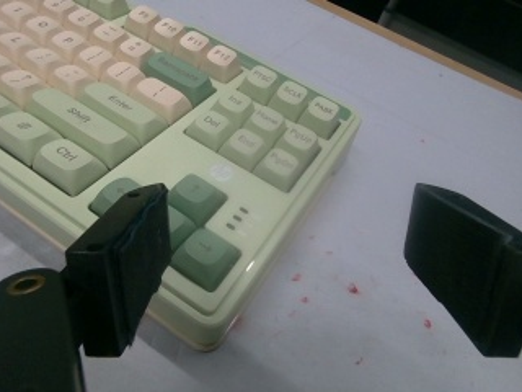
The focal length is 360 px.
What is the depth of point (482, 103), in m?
0.34
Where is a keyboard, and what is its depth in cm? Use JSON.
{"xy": [87, 102], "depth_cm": 16.3}
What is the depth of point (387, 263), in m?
0.18
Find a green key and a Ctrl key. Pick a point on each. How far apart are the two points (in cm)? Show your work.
Green key: at (168, 69), depth ≈ 18.3 cm
Ctrl key: at (66, 164), depth ≈ 13.5 cm
Difference across the image ≈ 6.0 cm
Depth difference = 18.3 − 13.5 = 4.8 cm
Distance = √(difference across the image² + depth difference²) = √(6.0² + 4.8²) = 7.7 cm
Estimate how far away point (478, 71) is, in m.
1.44
